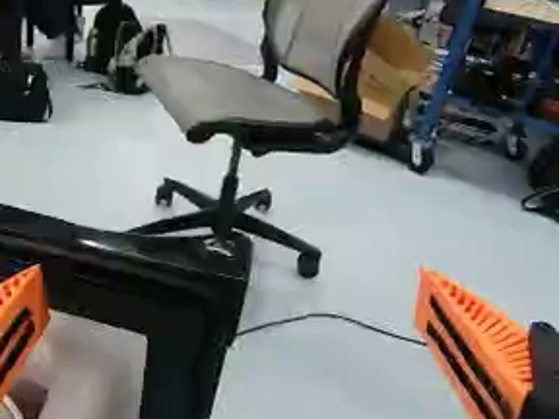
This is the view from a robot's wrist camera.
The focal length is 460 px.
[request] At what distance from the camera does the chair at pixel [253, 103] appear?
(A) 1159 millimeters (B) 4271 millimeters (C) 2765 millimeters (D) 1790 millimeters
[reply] A
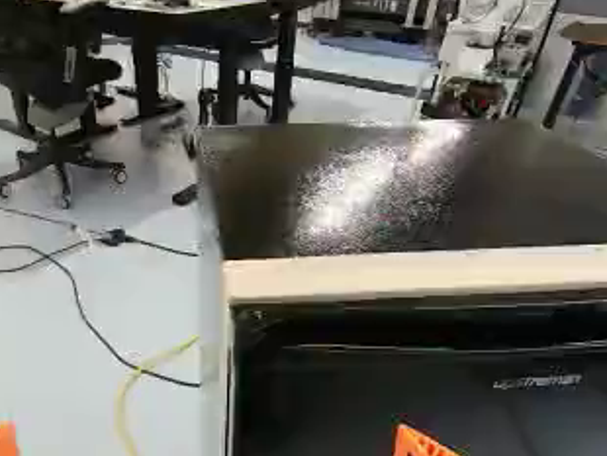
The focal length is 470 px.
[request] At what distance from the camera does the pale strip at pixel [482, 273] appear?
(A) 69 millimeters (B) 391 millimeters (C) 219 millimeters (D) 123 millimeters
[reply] B
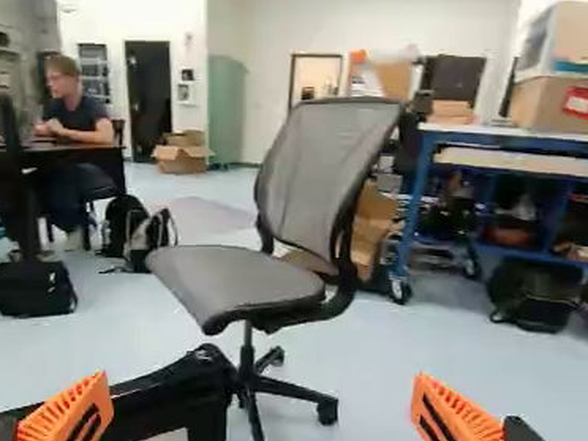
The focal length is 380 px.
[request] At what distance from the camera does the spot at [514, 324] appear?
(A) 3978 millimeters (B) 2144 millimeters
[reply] B
